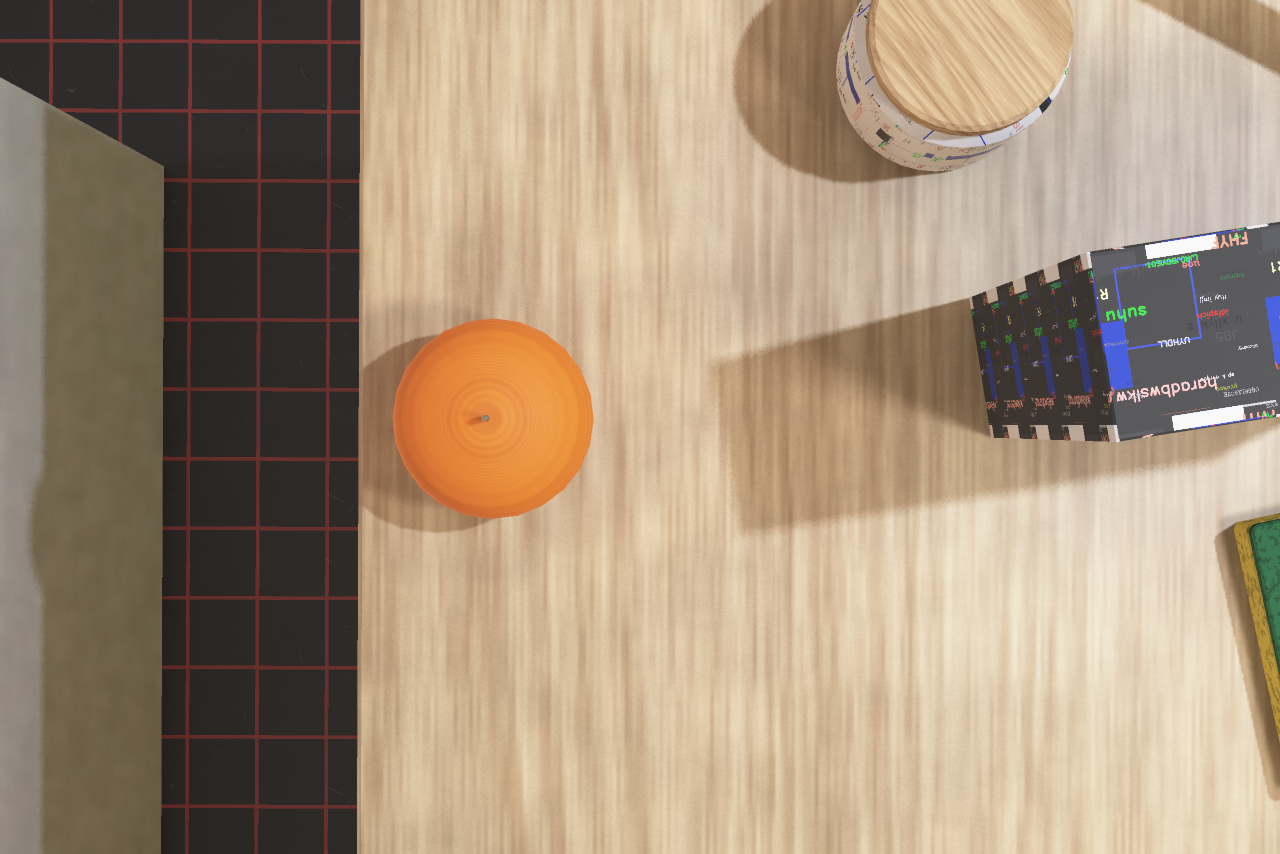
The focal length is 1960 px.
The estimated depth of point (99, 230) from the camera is 138.2cm.
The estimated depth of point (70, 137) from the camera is 131.1cm.
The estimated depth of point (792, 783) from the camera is 83.8cm.
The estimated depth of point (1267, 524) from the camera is 81.1cm.
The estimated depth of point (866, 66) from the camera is 75.7cm.
